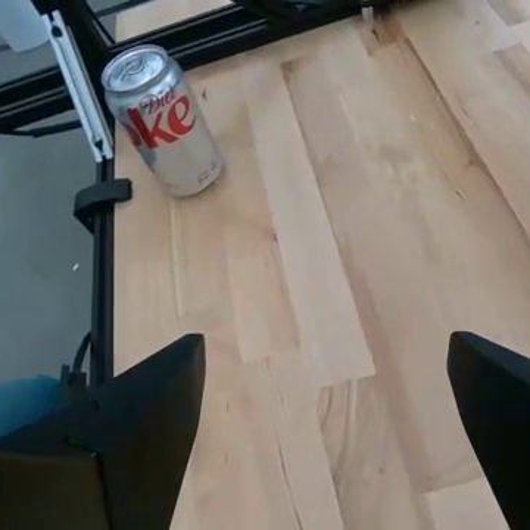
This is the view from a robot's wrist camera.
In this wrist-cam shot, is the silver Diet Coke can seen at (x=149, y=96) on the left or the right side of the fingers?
From what I can see, left.
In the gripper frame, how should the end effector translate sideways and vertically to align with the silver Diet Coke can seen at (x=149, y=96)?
Shift 11.6 centimetres to the left and 5.1 centimetres up.
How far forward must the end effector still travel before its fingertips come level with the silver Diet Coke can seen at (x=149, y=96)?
Something like 28.8 centimetres.
